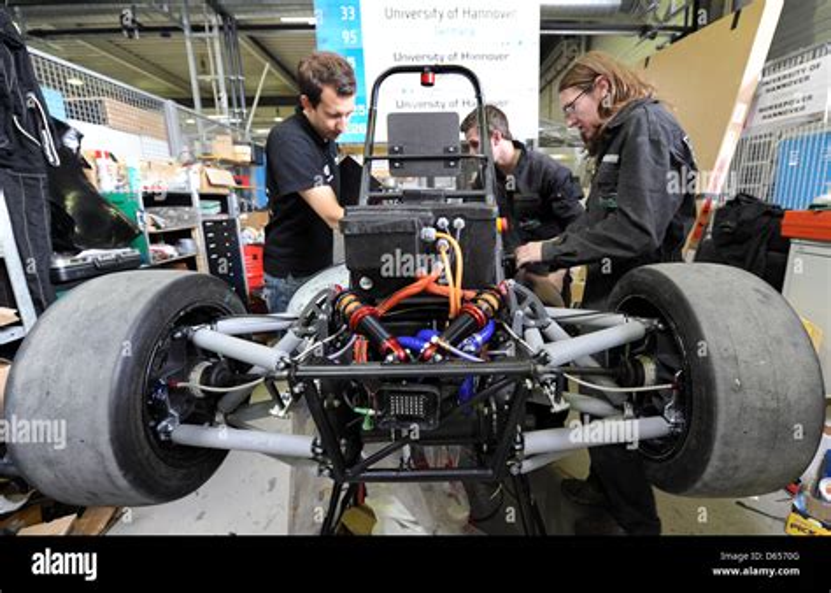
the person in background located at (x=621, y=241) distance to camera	156.9cm
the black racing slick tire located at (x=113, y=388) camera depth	112.0cm
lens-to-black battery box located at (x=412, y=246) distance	120.9cm
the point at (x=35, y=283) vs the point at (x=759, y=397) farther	the point at (x=35, y=283)
